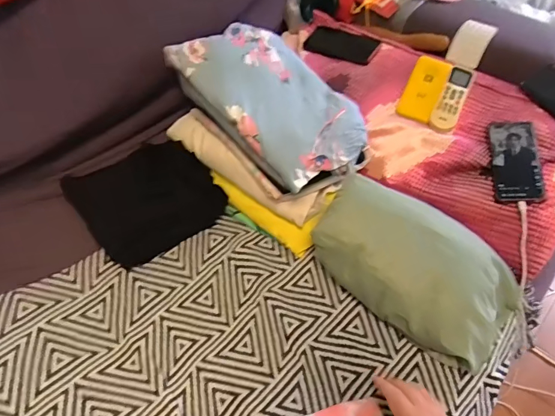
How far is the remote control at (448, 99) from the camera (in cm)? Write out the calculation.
Edge pixels: (467, 69), (439, 131)
Physical size across the line of sight ≈ 12.7 cm
Apparent size = √((467 − 439)² + (131 − 69)²) = 68 px
Focal length ≈ 400 px
Depth = focal length × physical size ÷ apparent size = 400 × 12.7 ÷ 68 = 74.7 cm
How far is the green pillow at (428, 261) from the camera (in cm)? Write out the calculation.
Edge pixels: (325, 212), (505, 325)
Physical size across the line of sight ≈ 31.7 cm
Apparent size = √((505 − 325)² + (325 − 212)²) = 213 px
Depth = focal length × physical size ÷ apparent size = 400 × 31.7 ÷ 213 = 59.5 cm
